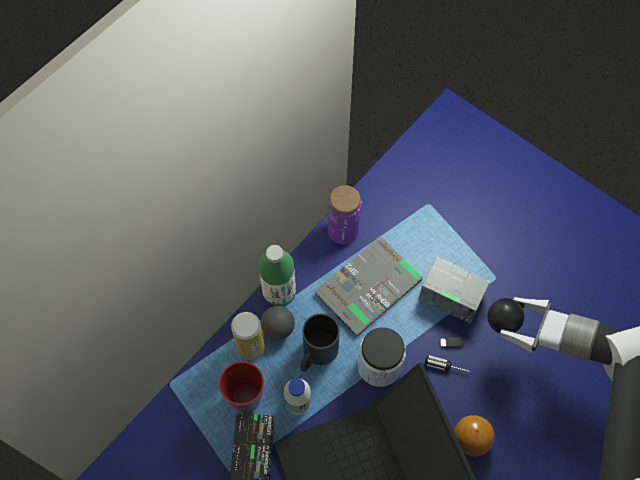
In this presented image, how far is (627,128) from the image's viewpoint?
2.951 metres

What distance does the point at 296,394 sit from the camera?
5.034 feet

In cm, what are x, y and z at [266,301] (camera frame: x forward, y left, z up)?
(172.6, 10.7, -12.3)

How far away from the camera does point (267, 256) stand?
1.560m

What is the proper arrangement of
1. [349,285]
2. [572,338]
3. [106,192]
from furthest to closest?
1. [349,285]
2. [106,192]
3. [572,338]

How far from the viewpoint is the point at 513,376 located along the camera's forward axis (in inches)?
65.49

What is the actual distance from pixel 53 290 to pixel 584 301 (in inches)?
41.37

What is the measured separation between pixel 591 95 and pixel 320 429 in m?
1.897

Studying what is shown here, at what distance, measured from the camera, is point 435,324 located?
67.28 inches

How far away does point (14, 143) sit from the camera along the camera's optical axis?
1305 millimetres

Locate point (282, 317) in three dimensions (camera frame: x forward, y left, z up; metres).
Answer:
(1.645, 0.072, -0.148)

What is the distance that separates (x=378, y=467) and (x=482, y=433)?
200mm

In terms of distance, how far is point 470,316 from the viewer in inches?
66.02

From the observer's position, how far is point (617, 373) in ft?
4.715

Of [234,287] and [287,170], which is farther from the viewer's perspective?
[234,287]

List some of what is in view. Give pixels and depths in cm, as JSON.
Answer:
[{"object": "box", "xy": [453, 289], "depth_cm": 166.1}, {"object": "bottle", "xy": [297, 396], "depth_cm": 154.8}]

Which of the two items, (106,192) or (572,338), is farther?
(106,192)

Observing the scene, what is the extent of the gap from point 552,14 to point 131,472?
7.696 ft
